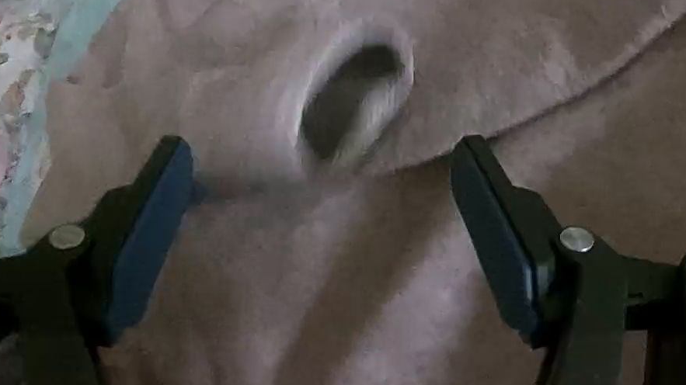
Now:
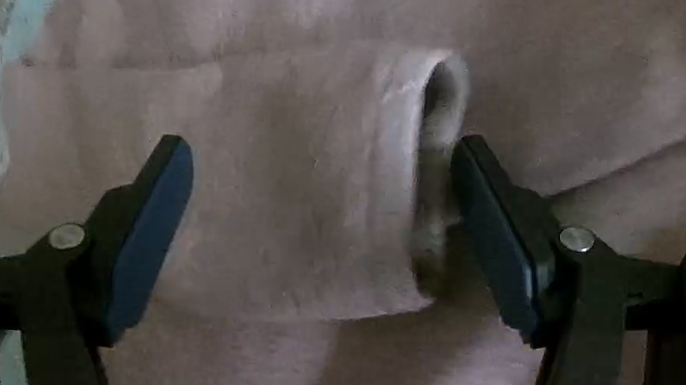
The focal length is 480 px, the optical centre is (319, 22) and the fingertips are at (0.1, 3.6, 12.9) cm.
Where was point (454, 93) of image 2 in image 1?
[402, 69]
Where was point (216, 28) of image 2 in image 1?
[241, 49]
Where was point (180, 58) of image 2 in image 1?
[209, 75]
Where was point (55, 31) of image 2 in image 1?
[99, 56]
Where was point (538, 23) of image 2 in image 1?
[473, 26]
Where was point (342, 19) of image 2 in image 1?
[337, 37]
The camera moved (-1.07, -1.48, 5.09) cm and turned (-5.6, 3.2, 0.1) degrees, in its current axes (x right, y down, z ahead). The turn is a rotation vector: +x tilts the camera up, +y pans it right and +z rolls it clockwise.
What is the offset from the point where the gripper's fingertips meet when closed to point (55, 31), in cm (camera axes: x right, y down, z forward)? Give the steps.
Match in image 1: (99, 56)
Lens distortion: too large to triangulate
Depth ≈ 30.8 cm
Right of the camera ≈ -19.0 cm
Down from the camera ≈ 0.7 cm
Offset = (right, down, depth) − fingertips = (-19.0, 0.7, 30.8) − (0.1, 3.6, 12.9) = (-19.1, -2.9, 17.9) cm
Between the fingers? no
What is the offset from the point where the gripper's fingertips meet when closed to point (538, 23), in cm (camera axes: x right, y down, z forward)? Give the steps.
Match in image 1: (473, 26)
Lens distortion: too large to triangulate
Depth ≈ 11.2 cm
Right of the camera ≈ 5.5 cm
Down from the camera ≈ 0.0 cm
Offset = (right, down, depth) − fingertips = (5.5, 0.0, 11.2) − (0.1, 3.6, 12.9) = (5.4, -3.6, -1.7) cm
Between the fingers? no
